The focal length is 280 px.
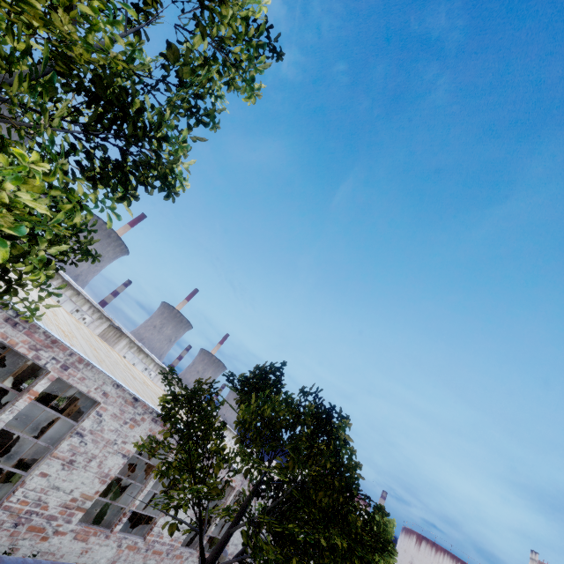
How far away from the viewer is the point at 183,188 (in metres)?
4.73

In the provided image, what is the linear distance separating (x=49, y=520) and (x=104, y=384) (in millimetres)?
4178

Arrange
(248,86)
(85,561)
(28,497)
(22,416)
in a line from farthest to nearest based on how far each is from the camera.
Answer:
(22,416) → (85,561) → (28,497) → (248,86)

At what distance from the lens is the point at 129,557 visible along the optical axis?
1107 cm

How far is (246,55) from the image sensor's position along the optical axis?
16.8 ft

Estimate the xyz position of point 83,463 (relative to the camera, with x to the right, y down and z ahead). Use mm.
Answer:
(-6348, 5785, 9008)

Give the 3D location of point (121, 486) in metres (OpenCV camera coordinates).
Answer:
(-10.45, 13.26, 18.33)

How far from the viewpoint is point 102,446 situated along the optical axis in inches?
370

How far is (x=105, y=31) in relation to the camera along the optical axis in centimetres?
343

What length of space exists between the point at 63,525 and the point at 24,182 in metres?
11.2

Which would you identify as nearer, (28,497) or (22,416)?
(28,497)

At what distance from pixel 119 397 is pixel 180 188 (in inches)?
322

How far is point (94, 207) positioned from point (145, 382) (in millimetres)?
12649

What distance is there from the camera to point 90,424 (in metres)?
8.96

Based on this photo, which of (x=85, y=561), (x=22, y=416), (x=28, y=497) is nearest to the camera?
(x=28, y=497)

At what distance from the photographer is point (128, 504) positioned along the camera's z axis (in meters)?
10.8

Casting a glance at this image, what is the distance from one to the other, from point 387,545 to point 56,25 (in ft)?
35.3

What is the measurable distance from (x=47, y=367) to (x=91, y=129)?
23.4 ft

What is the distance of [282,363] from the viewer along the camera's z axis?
8.37 m

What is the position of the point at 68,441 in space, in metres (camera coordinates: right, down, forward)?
(-6.48, 4.85, 8.55)

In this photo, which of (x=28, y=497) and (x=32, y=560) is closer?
(x=32, y=560)

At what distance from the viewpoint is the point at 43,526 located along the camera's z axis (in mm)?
8453
